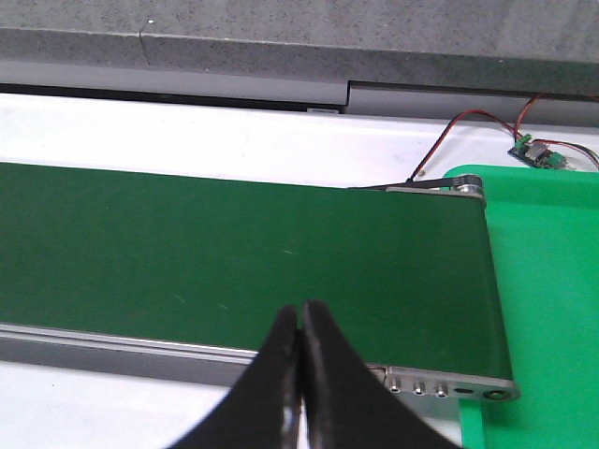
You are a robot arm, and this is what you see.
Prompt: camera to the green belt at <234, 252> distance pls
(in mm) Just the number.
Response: 344

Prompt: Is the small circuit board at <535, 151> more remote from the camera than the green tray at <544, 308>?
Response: yes

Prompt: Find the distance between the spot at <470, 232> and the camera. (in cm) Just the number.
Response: 35.1

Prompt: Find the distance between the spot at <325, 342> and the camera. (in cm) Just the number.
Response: 9.0

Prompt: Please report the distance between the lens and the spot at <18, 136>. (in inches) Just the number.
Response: 20.9

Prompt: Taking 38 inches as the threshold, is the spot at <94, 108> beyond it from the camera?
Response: no

